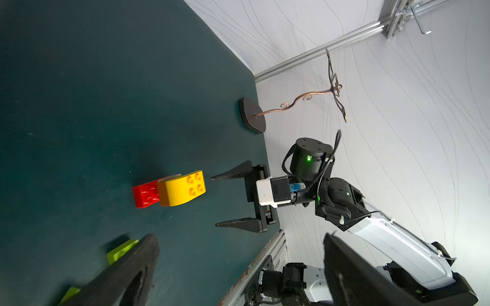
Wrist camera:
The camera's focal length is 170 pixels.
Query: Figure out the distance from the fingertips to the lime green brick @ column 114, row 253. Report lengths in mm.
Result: The lime green brick @ column 114, row 253 is 213mm away.
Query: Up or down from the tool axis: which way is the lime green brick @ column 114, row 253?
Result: Move down.
